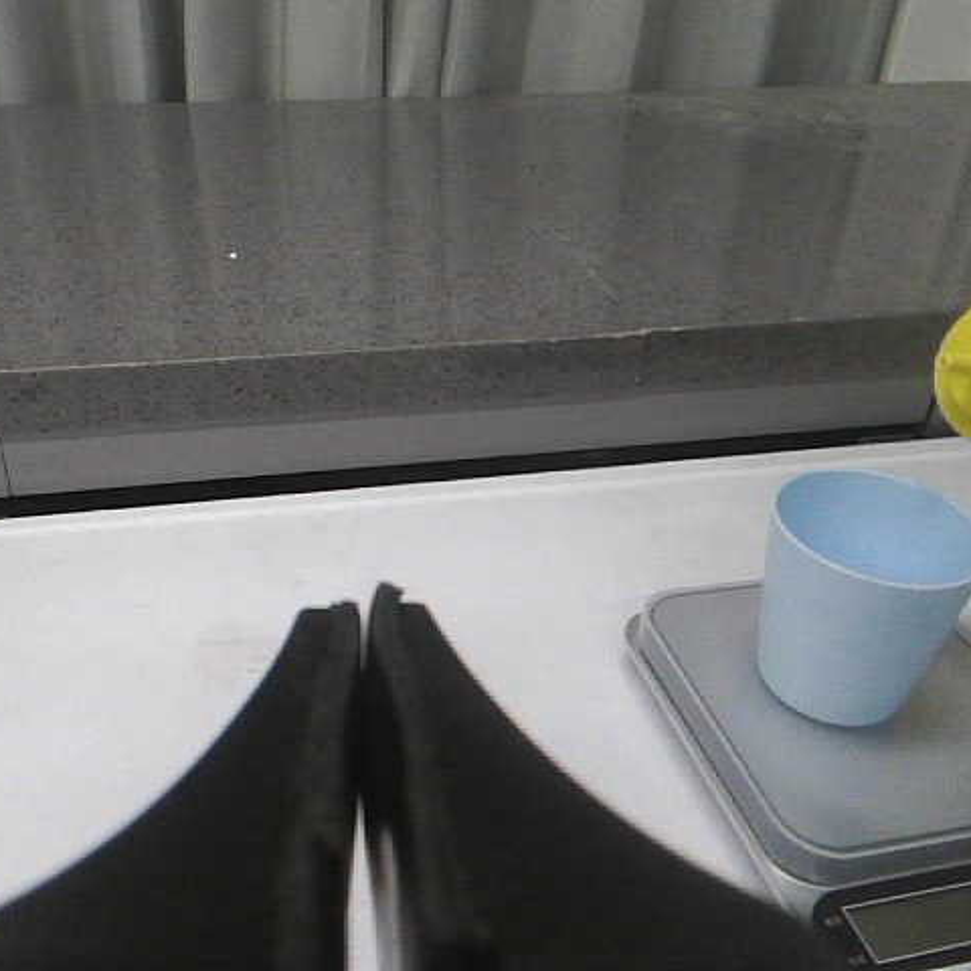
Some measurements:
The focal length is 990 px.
Okay, and how long is the cup near (848, 618) in centimeters? Leave out the unit. Answer: 10.0
distance the cup near (848, 618) and the scale platform near (848, 818)
Report lengths in centimeters. Leave out the unit. Answer: 7.3
